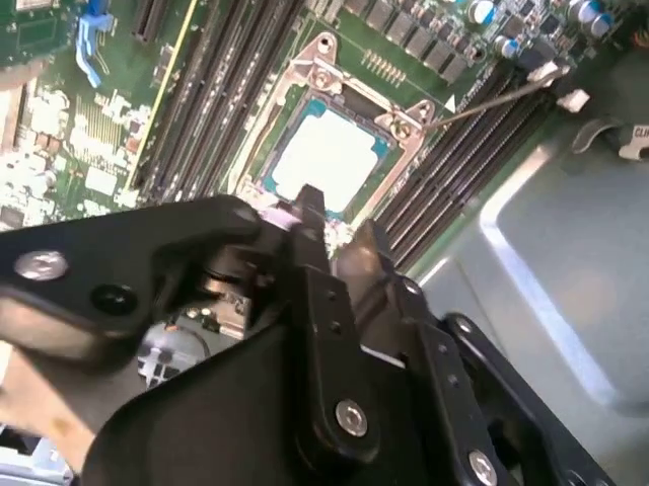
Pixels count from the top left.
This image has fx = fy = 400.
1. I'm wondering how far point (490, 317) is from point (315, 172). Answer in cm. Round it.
11
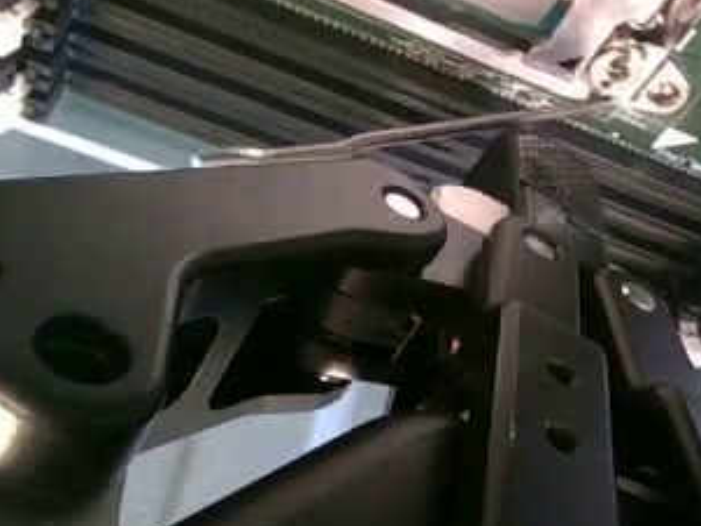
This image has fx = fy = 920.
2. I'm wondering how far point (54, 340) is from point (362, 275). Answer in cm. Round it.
4
